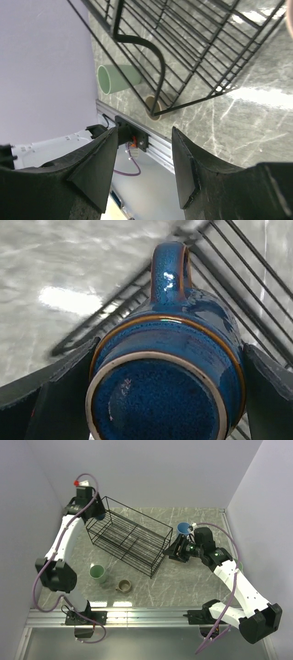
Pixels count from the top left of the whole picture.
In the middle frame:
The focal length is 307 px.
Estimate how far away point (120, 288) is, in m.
0.399
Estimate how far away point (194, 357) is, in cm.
10.2
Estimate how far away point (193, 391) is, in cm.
10.1
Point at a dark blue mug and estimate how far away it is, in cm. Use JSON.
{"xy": [163, 412], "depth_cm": 10.4}
